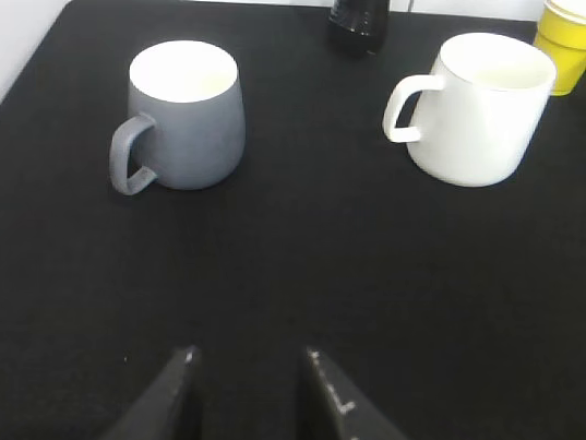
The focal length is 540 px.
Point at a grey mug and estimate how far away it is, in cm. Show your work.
Position in the image: (180, 119)
Edge pixels: (177, 40), (177, 189)
Apparent size = 189 − 40 = 149 px
Physical size ≈ 10.3 cm
Distance = focal length × physical size ÷ apparent size = 540 × 10.3 ÷ 149 = 37.3 cm
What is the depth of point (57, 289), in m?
0.337
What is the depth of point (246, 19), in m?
0.611
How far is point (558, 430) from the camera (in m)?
0.284
